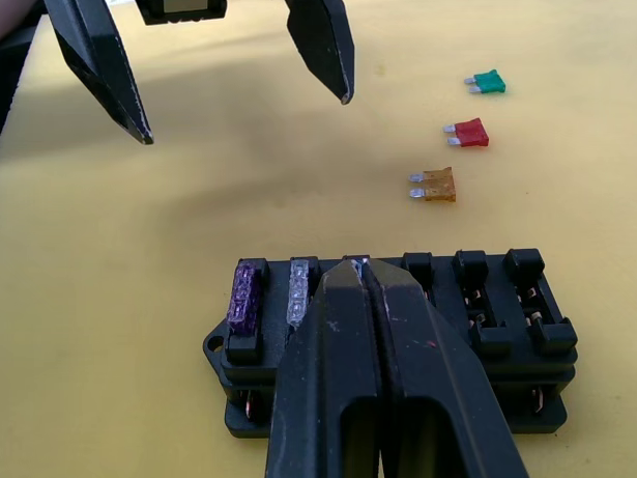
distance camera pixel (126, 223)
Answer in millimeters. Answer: I'd say 177 millimeters.
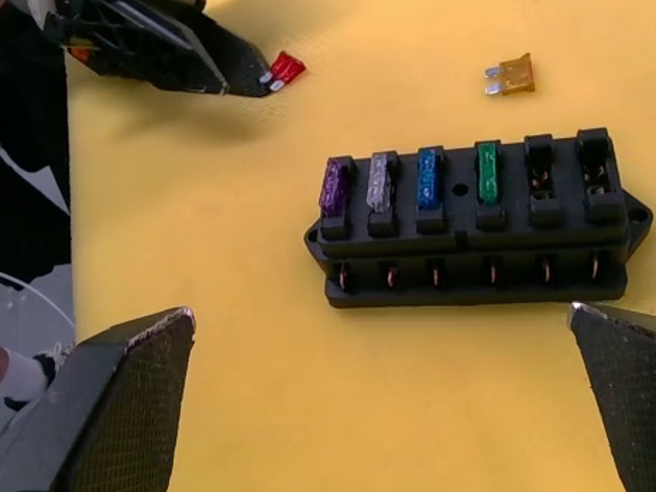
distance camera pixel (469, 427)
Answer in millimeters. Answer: I'd say 157 millimeters.
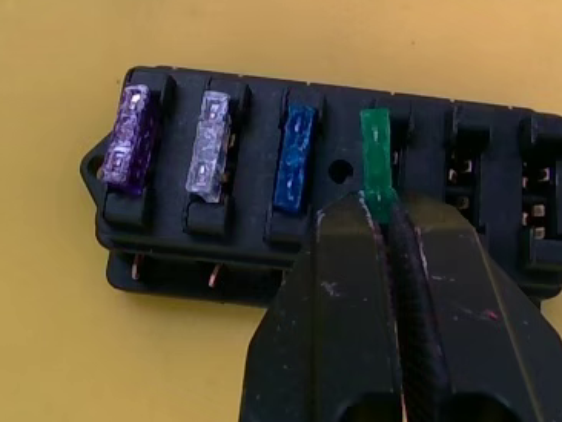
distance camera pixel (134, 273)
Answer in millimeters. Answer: I'd say 126 millimeters.
